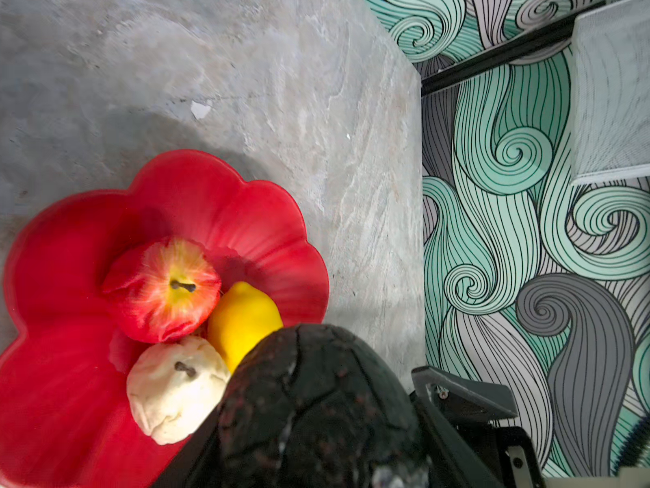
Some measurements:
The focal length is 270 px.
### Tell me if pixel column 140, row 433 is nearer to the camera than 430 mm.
yes

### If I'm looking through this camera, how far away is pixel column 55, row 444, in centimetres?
14.7

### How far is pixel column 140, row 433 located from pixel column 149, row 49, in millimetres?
283

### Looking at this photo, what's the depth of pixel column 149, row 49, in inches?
9.1

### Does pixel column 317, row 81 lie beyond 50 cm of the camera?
no

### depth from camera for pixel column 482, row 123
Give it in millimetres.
677

